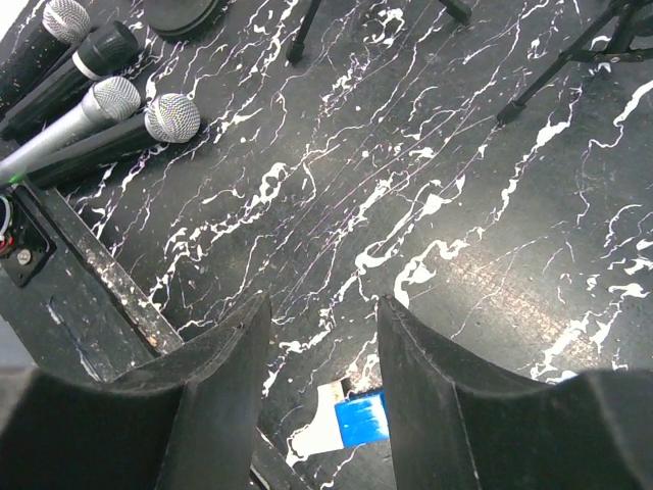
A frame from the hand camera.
### Is it the point at (372, 218) or the point at (220, 406) that's closer to the camera?
the point at (220, 406)

### How far away from the viewer does the point at (19, 184) sit (mm)?
roughly 532 mm

### Tell me if the point at (97, 228) is farther away than the point at (384, 149).
yes

### please estimate depth for the point at (475, 386)
Use mm.
roughly 66 mm

